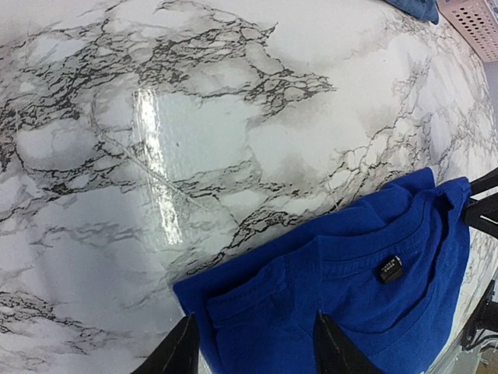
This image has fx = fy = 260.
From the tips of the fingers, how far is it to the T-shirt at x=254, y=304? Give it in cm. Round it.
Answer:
3
